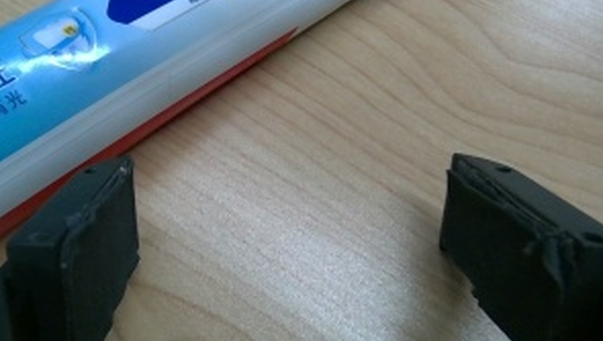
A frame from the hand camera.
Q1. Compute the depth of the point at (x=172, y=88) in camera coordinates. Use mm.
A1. 103 mm

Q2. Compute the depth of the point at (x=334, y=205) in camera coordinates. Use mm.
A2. 113 mm

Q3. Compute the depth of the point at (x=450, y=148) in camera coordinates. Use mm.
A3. 124 mm

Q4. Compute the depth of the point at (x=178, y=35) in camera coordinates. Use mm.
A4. 100 mm

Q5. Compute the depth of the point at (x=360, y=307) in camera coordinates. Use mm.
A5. 102 mm

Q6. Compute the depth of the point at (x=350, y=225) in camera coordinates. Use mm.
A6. 111 mm

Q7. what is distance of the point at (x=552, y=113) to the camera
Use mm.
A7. 132 mm

